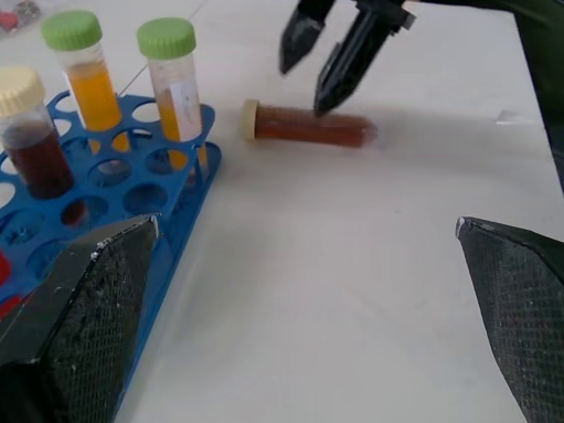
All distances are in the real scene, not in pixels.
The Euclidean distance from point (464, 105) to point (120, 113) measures 31.4cm.
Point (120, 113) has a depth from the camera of 31.4cm.
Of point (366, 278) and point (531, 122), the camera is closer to point (366, 278).
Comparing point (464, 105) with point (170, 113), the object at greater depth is point (464, 105).
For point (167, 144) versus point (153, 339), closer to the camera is point (153, 339).
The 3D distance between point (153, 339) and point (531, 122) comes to 38.0cm.
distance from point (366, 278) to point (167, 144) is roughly 15.9cm
